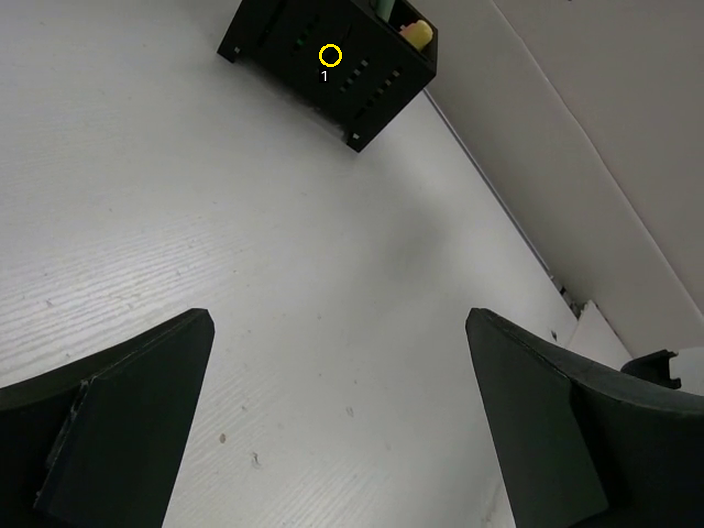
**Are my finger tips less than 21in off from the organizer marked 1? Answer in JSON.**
{"value": true}

